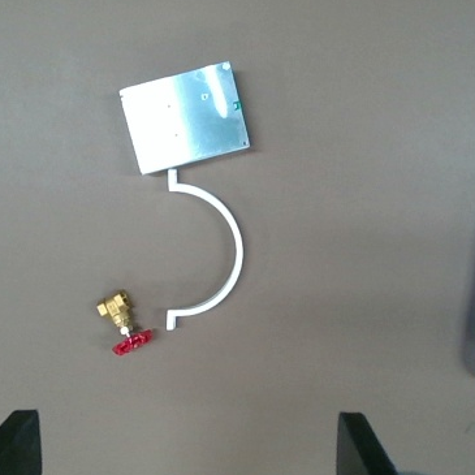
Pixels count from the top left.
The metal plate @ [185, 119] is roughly 12.9 cm across.
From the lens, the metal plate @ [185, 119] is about 57.6 cm away.
